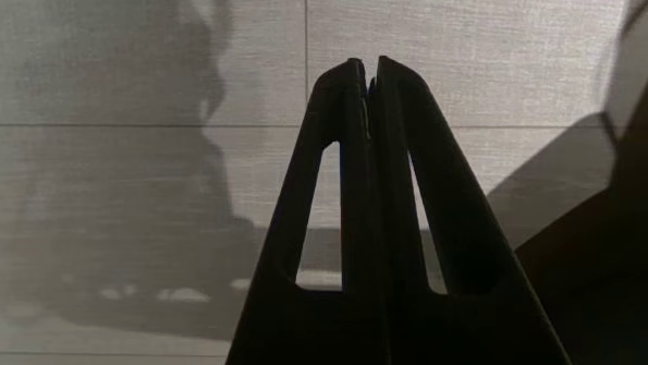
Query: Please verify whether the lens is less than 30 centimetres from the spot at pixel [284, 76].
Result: no
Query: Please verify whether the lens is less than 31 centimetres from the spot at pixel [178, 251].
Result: no
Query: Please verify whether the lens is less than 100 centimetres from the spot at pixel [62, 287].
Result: yes
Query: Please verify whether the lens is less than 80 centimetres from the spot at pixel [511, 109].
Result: yes
